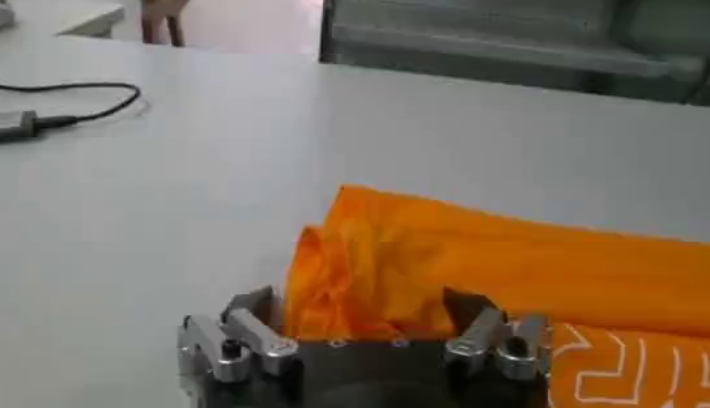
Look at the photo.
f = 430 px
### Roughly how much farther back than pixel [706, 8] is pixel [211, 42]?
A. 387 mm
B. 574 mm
B

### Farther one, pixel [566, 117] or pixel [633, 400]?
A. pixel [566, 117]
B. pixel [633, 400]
A

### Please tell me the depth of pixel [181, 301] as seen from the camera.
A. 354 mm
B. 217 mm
B

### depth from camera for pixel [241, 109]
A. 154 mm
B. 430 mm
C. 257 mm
B

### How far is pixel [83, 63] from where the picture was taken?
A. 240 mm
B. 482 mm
B

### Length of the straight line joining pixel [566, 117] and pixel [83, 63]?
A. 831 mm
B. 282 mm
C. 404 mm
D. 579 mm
D

